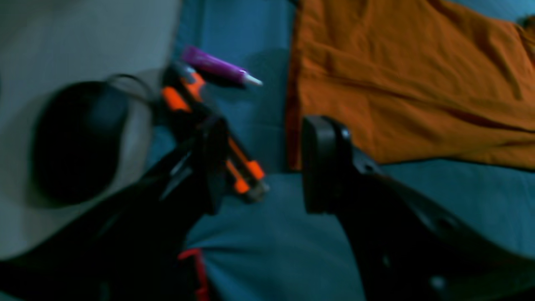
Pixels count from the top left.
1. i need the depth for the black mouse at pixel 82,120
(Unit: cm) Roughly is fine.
18 cm
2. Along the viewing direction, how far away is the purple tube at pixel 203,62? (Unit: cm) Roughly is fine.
23 cm
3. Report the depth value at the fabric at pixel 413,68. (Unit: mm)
290 mm
